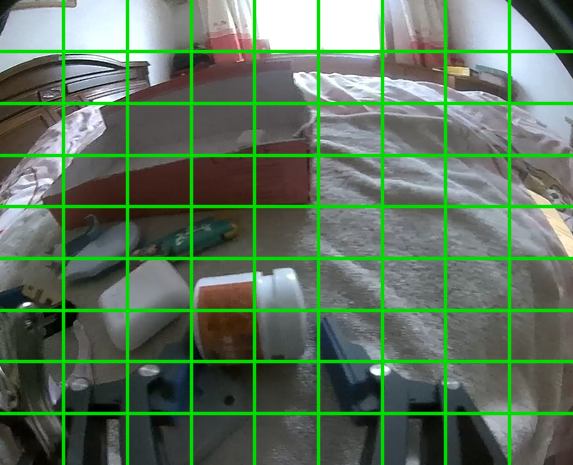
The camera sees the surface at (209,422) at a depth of 0.080 metres.
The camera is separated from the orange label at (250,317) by 0.086 metres.
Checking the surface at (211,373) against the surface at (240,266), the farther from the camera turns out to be the surface at (240,266).
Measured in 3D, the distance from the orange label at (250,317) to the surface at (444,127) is 0.353 metres.
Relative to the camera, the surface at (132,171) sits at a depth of 0.155 metres.
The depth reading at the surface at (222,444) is 0.076 metres.
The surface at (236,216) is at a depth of 0.181 metres.
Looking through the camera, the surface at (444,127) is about 0.275 metres away.
